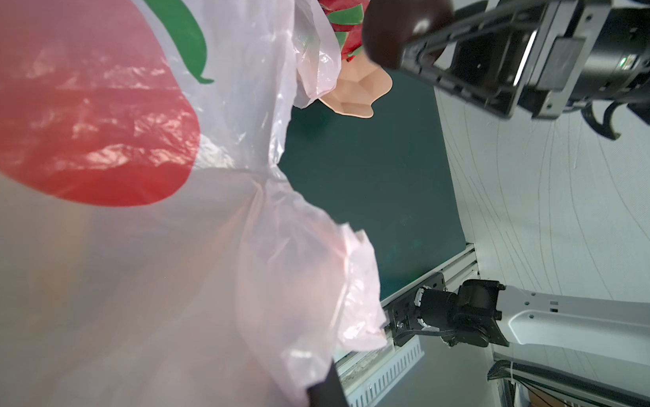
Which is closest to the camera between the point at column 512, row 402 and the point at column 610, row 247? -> The point at column 610, row 247 is the nearer one.
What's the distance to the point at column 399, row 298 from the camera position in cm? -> 50.5 cm, roughly.
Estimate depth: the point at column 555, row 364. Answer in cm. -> It's roughly 69.5 cm from the lens.
